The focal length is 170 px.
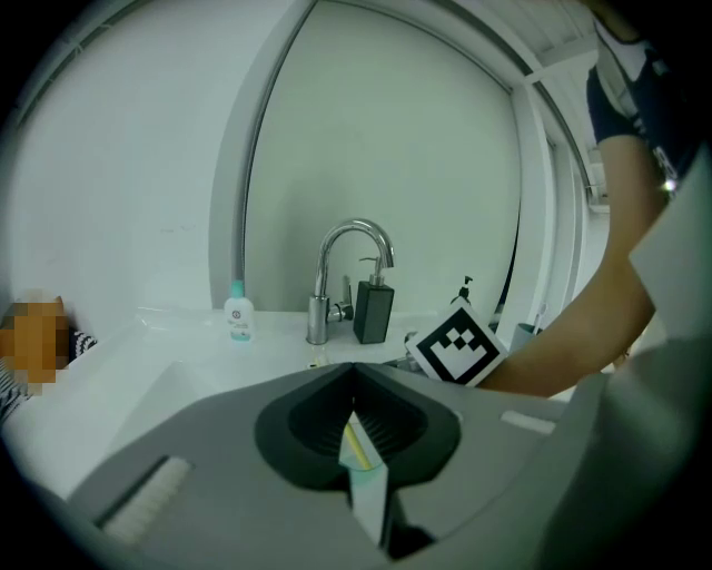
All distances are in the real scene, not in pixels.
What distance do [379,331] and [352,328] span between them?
0.265 ft

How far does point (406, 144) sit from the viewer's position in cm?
52.9

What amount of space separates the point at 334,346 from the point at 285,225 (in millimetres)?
393

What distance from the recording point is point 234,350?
276 mm

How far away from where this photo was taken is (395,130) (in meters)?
0.504

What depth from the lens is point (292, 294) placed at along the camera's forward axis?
0.548 metres

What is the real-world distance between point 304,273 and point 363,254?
214 millimetres

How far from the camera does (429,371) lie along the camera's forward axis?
4.73 inches

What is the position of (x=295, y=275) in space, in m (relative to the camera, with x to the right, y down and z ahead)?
(-0.199, -0.029, 0.537)

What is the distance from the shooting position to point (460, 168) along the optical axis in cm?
61.9

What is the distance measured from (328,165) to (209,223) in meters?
0.395

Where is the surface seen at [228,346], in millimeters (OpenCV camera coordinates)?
(-256, 126, 281)

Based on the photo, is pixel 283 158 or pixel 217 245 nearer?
pixel 217 245

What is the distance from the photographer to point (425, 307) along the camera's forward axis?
0.737 meters

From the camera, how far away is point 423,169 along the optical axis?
0.573m

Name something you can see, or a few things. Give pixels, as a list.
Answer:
- flat white-and-teal wrapper (367, 484)

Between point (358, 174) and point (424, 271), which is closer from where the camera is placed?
point (358, 174)
